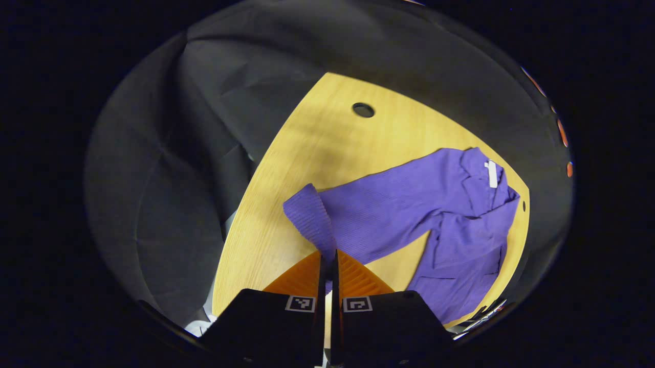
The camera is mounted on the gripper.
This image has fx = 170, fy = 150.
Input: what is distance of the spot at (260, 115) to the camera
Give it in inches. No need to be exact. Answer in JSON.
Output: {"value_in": 19}
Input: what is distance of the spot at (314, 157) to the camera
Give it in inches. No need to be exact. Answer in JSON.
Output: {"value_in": 10}
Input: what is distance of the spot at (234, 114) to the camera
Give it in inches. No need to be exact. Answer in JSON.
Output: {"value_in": 18}
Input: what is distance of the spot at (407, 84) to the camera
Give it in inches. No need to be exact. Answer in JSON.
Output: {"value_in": 12}
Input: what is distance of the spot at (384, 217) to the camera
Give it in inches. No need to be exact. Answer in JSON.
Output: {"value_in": 10}
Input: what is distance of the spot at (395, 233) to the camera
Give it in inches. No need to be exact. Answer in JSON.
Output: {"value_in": 9}
